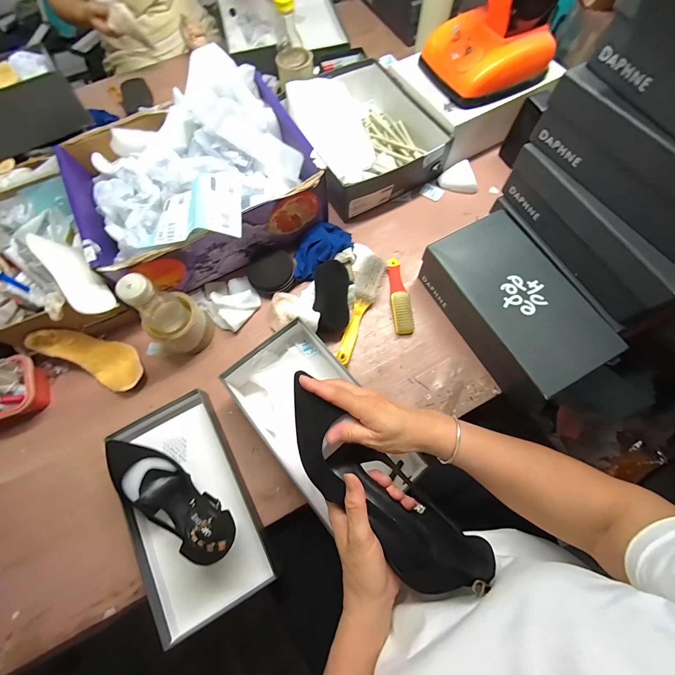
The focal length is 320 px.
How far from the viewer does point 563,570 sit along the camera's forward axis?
9.58 inches

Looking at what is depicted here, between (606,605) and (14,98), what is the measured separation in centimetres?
102.5

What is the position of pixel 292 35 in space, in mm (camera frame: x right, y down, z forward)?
(-102, -689, 719)

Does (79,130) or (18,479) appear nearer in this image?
(18,479)

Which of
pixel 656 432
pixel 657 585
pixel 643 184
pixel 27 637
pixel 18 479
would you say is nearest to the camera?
pixel 657 585

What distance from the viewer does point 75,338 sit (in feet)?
1.841

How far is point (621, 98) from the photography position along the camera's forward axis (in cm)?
37.7

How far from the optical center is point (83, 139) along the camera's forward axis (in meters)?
0.590

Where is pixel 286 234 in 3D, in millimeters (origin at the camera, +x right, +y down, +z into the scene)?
(-99, -201, 612)

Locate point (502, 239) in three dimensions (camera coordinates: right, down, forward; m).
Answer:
(0.282, -0.167, 0.541)

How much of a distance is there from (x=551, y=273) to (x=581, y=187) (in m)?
0.127

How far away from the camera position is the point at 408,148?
2.258 ft

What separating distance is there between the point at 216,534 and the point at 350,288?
0.436 meters

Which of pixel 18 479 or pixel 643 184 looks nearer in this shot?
pixel 643 184

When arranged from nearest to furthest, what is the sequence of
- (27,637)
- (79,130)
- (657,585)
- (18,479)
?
(657,585)
(27,637)
(18,479)
(79,130)

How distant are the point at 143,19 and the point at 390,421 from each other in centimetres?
128.5

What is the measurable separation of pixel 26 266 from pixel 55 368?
18.5 cm

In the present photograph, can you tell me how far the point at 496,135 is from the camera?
673mm

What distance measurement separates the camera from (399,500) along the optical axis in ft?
1.123

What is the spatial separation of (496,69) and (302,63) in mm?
424

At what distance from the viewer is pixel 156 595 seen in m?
0.433

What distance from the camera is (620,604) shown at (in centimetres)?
19.8

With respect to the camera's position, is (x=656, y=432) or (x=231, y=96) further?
(x=656, y=432)
